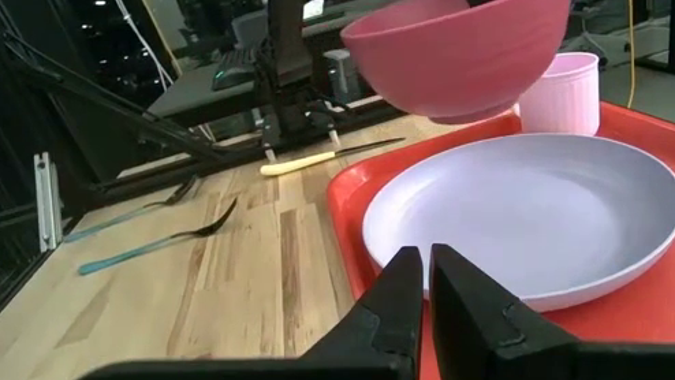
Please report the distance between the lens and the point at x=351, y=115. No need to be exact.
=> Close to 31 inches.
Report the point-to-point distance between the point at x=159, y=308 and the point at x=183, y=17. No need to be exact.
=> Close to 152 inches.
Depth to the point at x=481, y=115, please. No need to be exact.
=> I'd estimate 11 inches.
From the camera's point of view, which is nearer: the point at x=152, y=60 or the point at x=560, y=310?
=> The point at x=560, y=310, I think.
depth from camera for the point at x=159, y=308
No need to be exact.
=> I'd say 17 inches.
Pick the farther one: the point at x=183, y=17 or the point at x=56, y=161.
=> It's the point at x=183, y=17.
